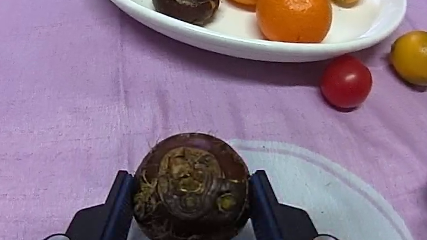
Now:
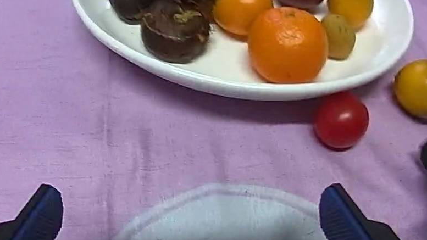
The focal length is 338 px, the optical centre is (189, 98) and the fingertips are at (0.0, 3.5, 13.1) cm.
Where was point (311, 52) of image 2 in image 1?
[319, 17]
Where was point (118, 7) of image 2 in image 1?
out of view
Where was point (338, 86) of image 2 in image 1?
[344, 48]
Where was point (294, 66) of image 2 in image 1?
[303, 28]
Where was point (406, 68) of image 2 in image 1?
[401, 38]
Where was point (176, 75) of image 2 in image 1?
[195, 35]
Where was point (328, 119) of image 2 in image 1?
[335, 81]
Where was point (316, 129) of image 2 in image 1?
[323, 90]
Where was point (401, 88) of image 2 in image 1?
[398, 56]
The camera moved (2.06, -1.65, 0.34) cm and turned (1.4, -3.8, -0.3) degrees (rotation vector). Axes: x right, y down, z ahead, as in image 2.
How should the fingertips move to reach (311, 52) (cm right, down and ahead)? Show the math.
Match in image 1: (319, 17)
Lens distortion: too large to triangulate
Estimated depth ≈ 16.9 cm
Right of the camera ≈ 6.4 cm
Down from the camera ≈ -2.4 cm
Offset = (right, down, depth) - fingertips = (6.4, -2.4, 16.9) - (0.0, 3.5, 13.1) = (6.4, -5.9, 3.8) cm
Between the fingers? no
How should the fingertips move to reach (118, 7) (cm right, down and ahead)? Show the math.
Match in image 1: out of view, so can't triangulate
Estimated depth ≈ 21.7 cm
Right of the camera ≈ -4.8 cm
Down from the camera ≈ -6.0 cm
Offset = (right, down, depth) - fingertips = (-4.8, -6.0, 21.7) - (0.0, 3.5, 13.1) = (-4.8, -9.5, 8.6) cm
Between the fingers? no
